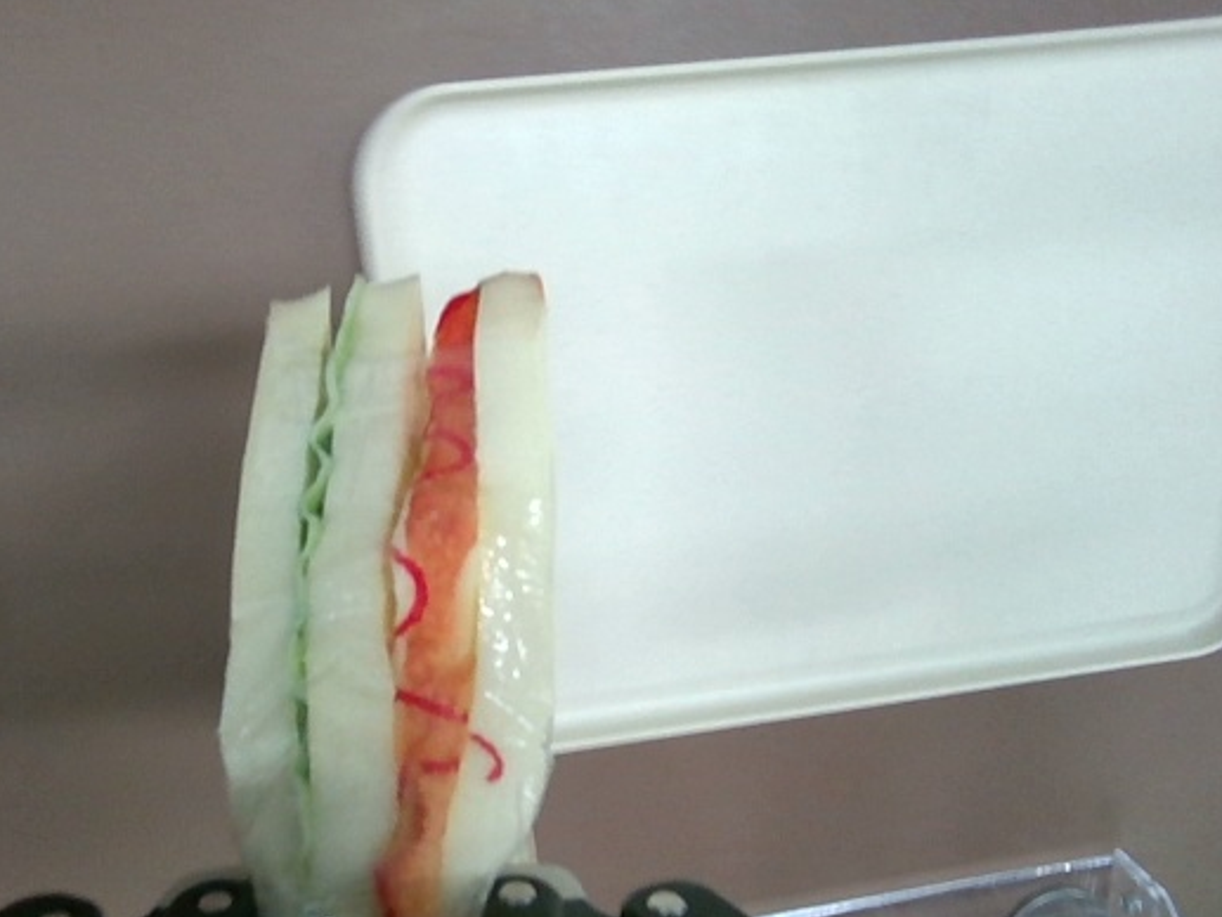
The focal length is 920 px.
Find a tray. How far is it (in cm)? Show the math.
Position in the image: (814, 376)
Edge pixels: (803, 56), (860, 708)
Apparent span = sqrt((860 - 803)**2 + (708 - 56)**2) = 654 px
True span ~ 26.9 cm
Depth = focal length * true span / apparent span = 920 * 26.9 / 654 = 37.8 cm
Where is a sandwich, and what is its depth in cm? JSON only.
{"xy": [391, 662], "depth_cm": 12.2}
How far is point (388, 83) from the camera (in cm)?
31.3
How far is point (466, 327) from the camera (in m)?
0.149
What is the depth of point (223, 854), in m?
0.405
